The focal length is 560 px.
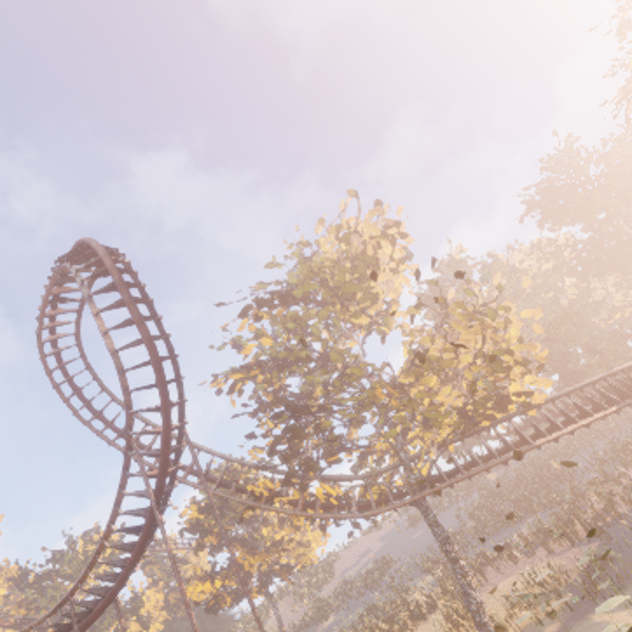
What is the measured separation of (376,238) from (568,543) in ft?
62.1

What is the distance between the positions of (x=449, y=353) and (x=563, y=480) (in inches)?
1096

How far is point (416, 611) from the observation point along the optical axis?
35026 mm

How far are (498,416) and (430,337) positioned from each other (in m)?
8.36

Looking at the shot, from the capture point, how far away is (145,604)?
59139 mm

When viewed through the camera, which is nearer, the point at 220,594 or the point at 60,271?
the point at 60,271

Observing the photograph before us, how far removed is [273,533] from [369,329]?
81.4 ft

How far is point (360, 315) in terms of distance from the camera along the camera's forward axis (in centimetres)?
2879

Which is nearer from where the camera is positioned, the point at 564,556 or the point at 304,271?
the point at 304,271

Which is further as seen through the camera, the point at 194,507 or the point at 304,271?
the point at 194,507

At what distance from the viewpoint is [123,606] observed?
5281 cm

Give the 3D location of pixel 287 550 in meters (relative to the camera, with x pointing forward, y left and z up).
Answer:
(44.74, 2.54, -19.02)

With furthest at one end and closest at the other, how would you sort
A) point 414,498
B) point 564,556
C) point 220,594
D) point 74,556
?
point 74,556 → point 220,594 → point 564,556 → point 414,498

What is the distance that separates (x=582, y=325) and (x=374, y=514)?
36.7 m

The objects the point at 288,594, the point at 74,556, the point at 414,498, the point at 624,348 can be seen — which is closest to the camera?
the point at 414,498

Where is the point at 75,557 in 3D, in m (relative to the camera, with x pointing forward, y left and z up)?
(56.33, 25.54, -25.67)

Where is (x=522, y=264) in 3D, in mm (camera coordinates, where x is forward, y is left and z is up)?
(73820, -25619, 6337)

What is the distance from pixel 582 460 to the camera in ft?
171

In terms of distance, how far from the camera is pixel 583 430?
61630mm

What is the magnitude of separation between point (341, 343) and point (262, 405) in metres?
16.9

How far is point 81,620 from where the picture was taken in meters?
21.8

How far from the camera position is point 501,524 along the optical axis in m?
43.7

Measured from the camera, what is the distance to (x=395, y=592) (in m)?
41.4
